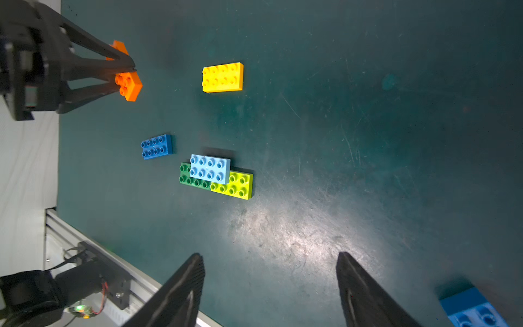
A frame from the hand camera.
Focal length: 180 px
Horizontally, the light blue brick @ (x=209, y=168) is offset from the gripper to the left.
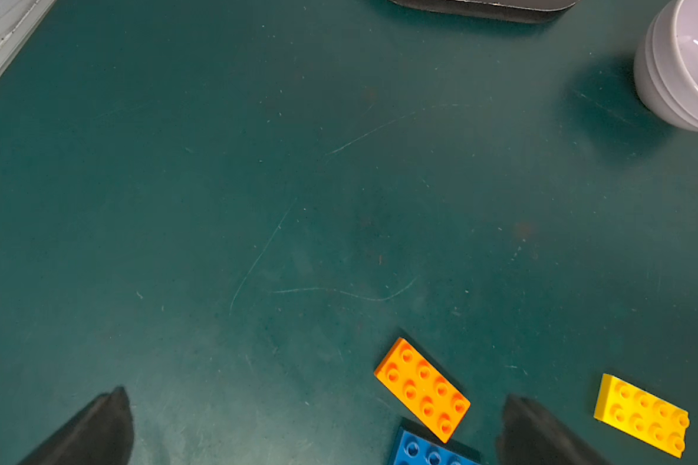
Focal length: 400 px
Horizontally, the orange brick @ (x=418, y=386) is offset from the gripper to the right.
